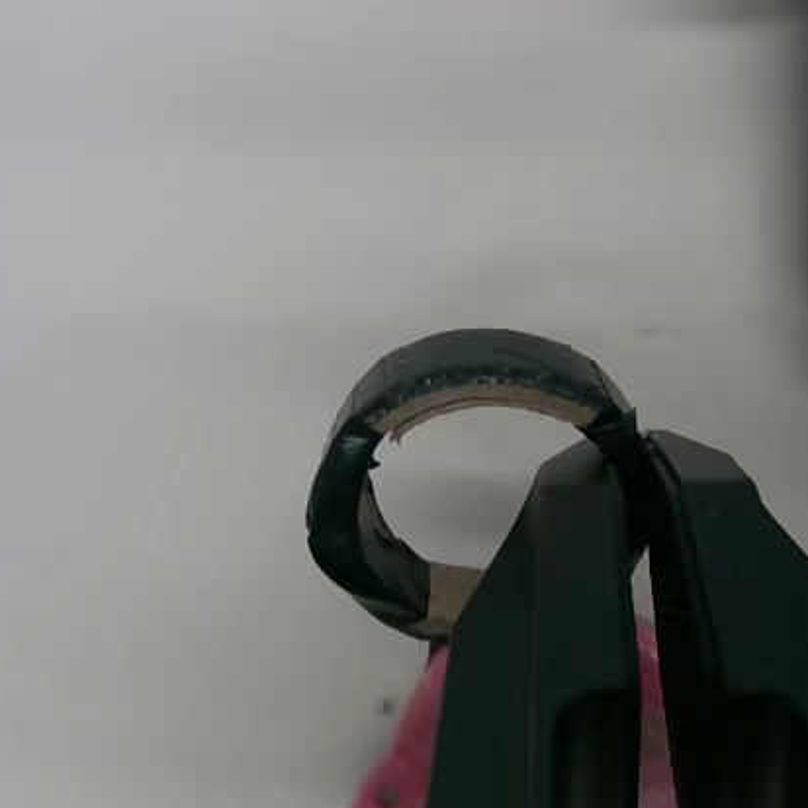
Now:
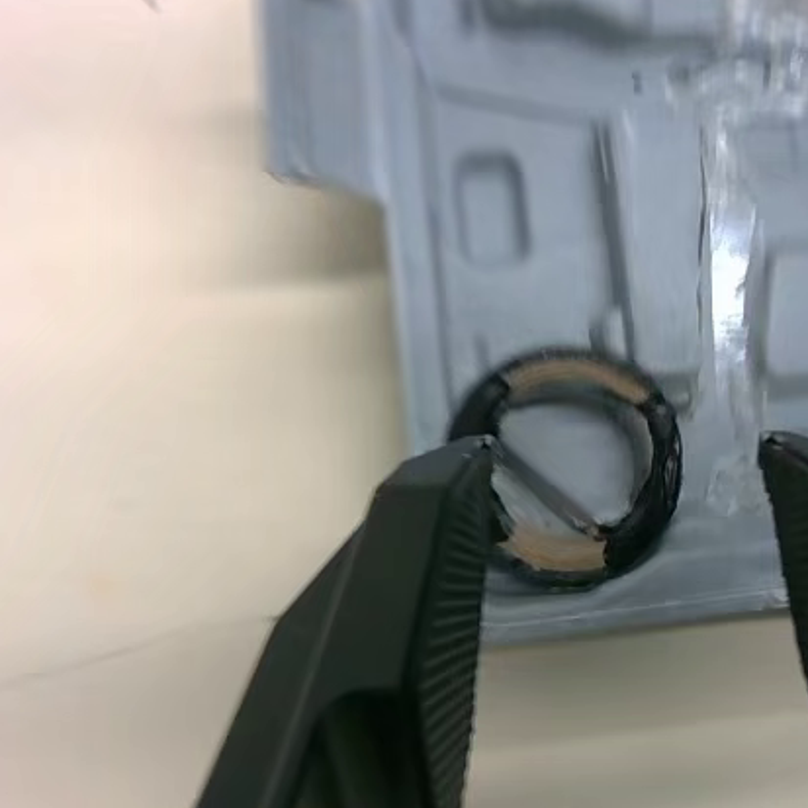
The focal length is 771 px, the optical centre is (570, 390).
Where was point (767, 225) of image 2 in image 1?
out of view
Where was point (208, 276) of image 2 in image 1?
[631, 12]
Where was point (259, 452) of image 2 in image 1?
[663, 176]
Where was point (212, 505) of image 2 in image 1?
[613, 222]
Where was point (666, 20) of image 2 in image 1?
out of view
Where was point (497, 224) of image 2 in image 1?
out of view
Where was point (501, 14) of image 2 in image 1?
out of view
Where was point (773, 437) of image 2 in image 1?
on the gripper
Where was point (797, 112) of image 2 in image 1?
out of view
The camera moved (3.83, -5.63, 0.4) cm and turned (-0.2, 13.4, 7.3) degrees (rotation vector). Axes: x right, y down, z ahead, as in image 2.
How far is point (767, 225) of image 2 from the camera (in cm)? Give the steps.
Same point in image 1: out of view, so can't triangulate
Depth by eye ≈ 15.4 cm
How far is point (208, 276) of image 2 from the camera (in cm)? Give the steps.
Same point in image 1: (631, 12)
Lens distortion: small
With the camera's turn undone = (631, 12) rotated by (0.2, -13.4, -7.3) degrees = (400, 9)
Disparity in y = 9 − 276 = -267 px
Pixels from centre = 9 − 390 = -381 px
Depth = (focal length × move down − pixels from centre × move ahead) ÷ disparity = (771 × (-5.63) − (-381) × 0.4) ÷ (-267) = (-4340.73 − (-152.4)) ÷ (-267) = -4188.33 ÷ (-267) = 15.7 cm
